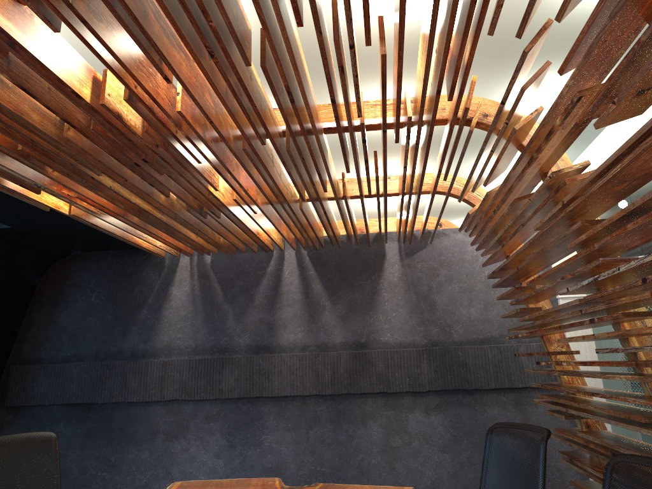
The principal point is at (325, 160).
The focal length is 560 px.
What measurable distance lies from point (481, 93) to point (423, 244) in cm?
275

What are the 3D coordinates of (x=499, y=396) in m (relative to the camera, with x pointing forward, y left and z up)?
(6.04, -1.88, -2.55)

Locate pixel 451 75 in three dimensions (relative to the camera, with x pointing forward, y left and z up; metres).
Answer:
(2.80, -0.63, 0.43)

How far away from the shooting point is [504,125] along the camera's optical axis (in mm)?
3127

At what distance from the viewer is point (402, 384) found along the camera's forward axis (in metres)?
6.17

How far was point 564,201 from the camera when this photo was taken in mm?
2880

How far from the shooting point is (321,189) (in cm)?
474

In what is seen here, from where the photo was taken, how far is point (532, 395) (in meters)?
6.01

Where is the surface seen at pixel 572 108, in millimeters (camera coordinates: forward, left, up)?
(2474, -1090, 231)

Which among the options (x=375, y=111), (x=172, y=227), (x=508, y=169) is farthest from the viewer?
(x=508, y=169)

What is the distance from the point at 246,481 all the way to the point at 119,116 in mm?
2896

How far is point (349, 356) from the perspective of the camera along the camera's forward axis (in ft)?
20.7

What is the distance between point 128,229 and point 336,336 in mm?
2625

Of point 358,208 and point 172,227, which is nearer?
point 172,227

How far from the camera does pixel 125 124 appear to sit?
3.11 meters

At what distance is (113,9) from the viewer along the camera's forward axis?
2.13 m

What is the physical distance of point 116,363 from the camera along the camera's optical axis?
21.5 feet

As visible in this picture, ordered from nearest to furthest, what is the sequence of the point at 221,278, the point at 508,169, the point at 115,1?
the point at 115,1 → the point at 508,169 → the point at 221,278

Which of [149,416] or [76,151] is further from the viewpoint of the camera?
[149,416]

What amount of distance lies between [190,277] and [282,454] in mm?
2262

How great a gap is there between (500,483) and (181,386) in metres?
4.15

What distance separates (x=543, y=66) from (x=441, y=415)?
15.1 feet

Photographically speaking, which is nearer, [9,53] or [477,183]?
[9,53]
